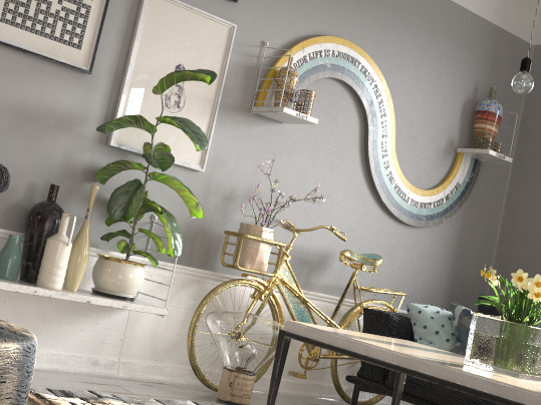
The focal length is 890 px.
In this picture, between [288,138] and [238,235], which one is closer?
[238,235]

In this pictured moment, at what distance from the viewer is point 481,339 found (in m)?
3.04

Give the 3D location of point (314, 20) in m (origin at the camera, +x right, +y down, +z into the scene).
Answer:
(0.25, -1.04, 5.05)

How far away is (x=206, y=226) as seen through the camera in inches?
184

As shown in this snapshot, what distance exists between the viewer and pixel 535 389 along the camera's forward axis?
265cm

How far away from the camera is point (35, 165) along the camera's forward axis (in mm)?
4039

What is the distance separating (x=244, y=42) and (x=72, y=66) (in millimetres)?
1049

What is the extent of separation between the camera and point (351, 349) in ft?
10.2

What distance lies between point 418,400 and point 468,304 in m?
1.86

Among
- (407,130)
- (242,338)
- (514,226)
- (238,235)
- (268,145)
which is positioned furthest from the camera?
(514,226)

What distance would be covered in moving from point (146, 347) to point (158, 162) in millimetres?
1039

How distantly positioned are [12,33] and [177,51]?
879mm

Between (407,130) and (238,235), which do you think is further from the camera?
(407,130)

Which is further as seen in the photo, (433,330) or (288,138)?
(288,138)

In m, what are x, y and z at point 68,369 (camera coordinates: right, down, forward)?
(-0.96, 0.79, 4.21)

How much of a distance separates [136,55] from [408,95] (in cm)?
200

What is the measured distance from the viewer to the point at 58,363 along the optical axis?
165 inches

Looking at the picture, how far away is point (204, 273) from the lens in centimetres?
467

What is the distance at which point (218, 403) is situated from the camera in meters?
4.28

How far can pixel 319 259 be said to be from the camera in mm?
5224

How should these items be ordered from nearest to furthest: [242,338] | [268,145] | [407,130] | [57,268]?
[57,268], [242,338], [268,145], [407,130]

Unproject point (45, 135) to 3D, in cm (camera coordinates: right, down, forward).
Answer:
(-104, -31, 405)

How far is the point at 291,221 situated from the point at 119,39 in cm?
148
